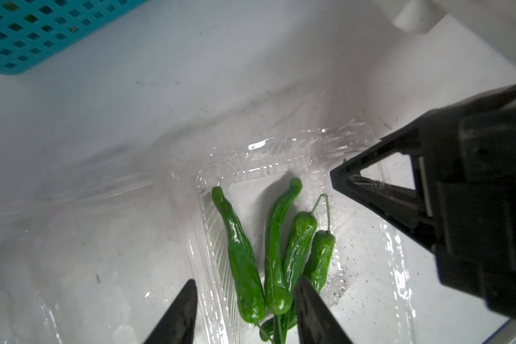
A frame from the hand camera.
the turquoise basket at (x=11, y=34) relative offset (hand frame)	left by 15 cm / up by 11 cm / forward by 9 cm
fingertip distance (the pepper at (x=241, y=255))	6 cm
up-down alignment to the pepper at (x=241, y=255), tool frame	down by 3 cm
